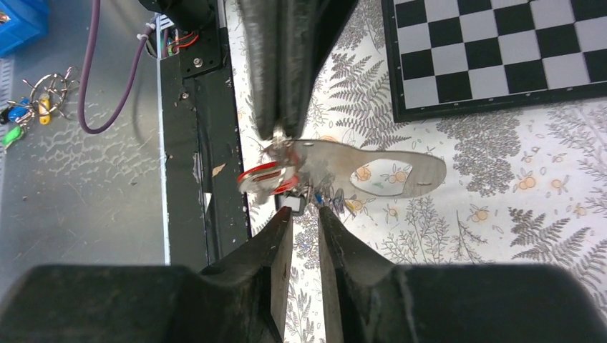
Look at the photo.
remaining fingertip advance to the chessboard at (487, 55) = 243 mm.
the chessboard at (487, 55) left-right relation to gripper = Right.
